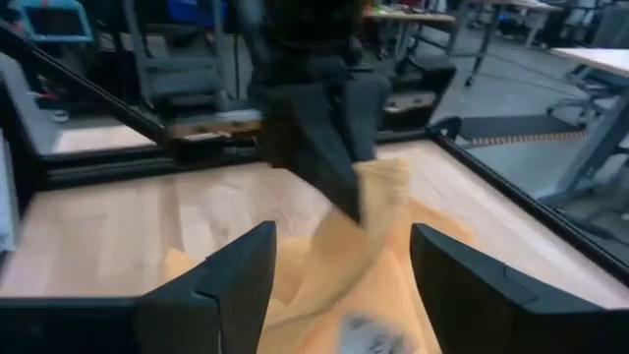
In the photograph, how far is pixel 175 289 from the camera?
0.198 ft

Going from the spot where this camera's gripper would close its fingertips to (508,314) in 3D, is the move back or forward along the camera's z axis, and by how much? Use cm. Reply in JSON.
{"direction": "back", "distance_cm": 5.0}

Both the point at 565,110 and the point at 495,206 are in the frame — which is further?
the point at 565,110

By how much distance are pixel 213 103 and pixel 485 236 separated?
454 mm

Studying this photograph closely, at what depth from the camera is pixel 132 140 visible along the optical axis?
562mm

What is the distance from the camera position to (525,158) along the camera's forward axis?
2.462 m

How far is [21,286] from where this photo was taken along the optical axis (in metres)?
0.336

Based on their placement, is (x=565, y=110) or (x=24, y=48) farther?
(x=565, y=110)

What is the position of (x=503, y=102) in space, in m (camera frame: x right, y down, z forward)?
(1.975, -0.804, 3.318)

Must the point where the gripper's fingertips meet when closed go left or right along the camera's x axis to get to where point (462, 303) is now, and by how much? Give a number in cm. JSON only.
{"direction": "right", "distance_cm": 2.4}

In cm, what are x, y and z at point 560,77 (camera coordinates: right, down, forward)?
(305.6, -127.3, 392.5)

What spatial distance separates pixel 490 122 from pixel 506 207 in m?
2.803

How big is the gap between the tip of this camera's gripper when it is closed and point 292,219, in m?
0.359

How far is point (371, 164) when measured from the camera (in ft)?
0.505

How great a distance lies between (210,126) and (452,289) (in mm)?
145

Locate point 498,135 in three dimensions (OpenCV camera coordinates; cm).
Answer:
(159.6, -38.4, 275.7)

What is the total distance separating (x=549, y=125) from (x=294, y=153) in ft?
12.189

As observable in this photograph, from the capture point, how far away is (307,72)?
0.604ft

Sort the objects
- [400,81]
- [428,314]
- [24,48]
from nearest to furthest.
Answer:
1. [428,314]
2. [400,81]
3. [24,48]

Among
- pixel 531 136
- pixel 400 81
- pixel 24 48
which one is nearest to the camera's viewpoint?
pixel 400 81

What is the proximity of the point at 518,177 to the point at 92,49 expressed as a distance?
3076 millimetres

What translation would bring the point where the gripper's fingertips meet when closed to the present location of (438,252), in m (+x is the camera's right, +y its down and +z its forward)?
(0.022, 0.001, -0.025)

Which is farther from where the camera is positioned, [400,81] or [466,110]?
[466,110]

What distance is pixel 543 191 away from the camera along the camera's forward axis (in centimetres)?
210.8

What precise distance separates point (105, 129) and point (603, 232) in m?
2.394

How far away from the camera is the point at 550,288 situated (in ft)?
0.211

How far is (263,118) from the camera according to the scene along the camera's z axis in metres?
0.172
